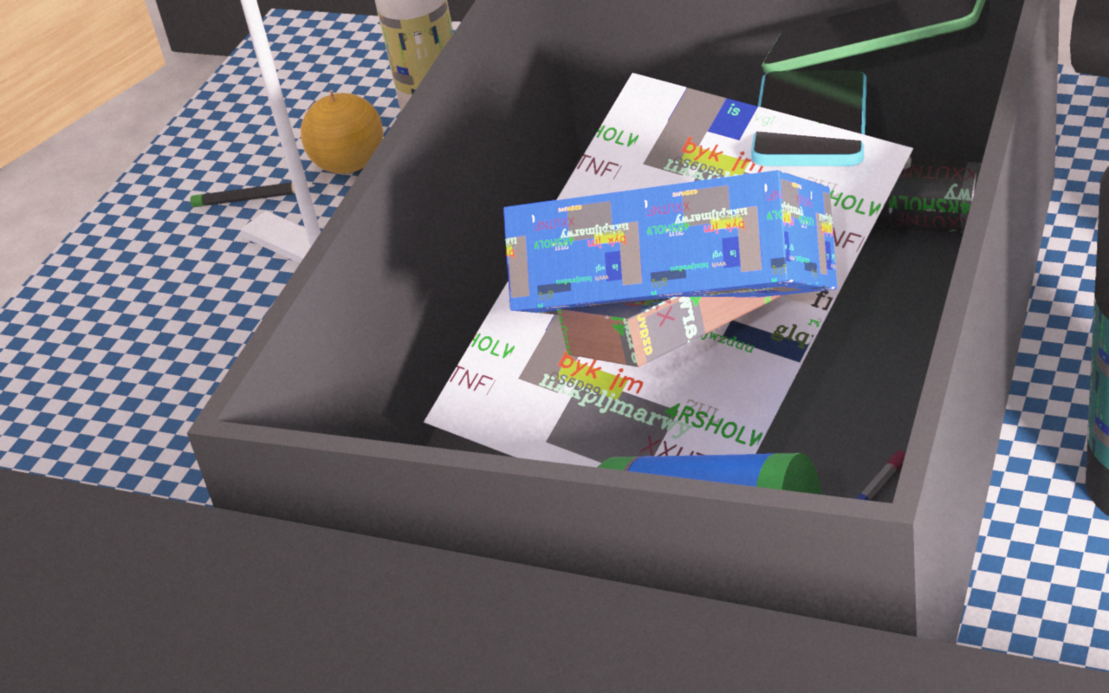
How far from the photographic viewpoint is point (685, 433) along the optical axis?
3.771 ft

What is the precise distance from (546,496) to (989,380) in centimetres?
33.8

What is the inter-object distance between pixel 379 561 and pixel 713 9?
697 mm

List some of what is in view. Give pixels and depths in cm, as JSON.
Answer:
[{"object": "phone", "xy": [814, 105], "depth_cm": 128.8}, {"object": "pencil", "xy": [243, 194], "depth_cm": 159.9}]

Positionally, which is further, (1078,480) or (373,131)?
(373,131)

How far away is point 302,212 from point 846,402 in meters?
0.469

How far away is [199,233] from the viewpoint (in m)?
1.578

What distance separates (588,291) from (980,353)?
234 millimetres

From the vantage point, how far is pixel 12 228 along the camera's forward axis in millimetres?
3019

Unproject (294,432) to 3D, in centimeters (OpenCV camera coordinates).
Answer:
(-14.2, 4.7, 102.1)

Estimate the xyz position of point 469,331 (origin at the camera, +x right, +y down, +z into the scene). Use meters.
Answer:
(-0.063, -0.011, 1.380)

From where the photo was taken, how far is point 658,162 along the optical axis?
1.263 m

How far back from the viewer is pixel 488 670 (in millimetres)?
902

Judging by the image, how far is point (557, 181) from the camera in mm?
1532

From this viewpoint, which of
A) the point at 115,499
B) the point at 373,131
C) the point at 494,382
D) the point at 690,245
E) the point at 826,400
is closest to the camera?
the point at 115,499

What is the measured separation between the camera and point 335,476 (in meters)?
1.017

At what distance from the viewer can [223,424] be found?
1035 mm

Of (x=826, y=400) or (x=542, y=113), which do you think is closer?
(x=826, y=400)
